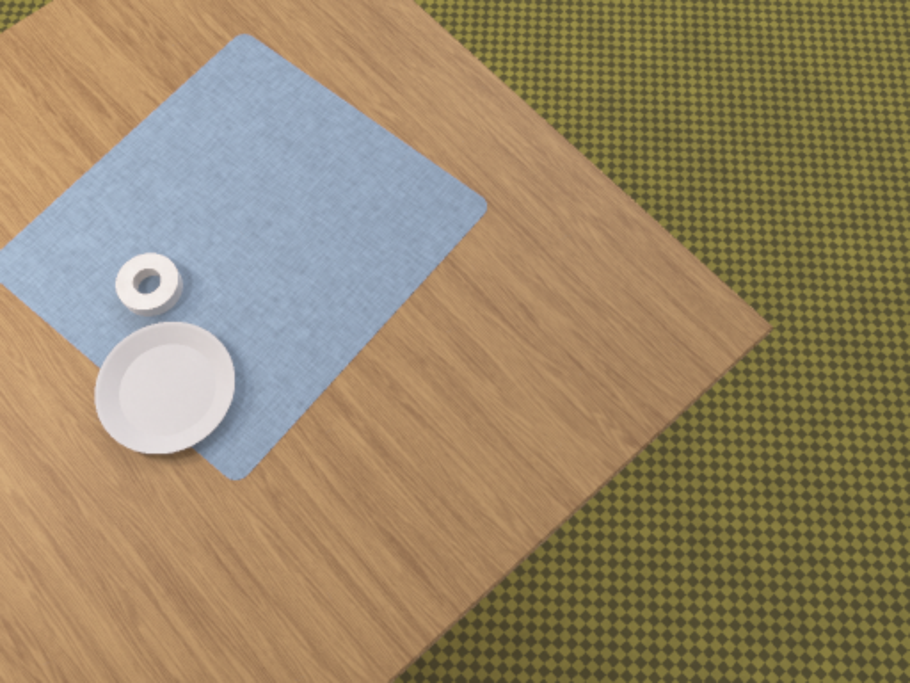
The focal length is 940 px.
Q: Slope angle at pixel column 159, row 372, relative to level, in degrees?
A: 0
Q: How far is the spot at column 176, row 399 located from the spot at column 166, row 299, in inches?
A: 4
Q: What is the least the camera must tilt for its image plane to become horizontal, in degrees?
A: 22
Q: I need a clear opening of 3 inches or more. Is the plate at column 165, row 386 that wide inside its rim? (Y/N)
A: Y
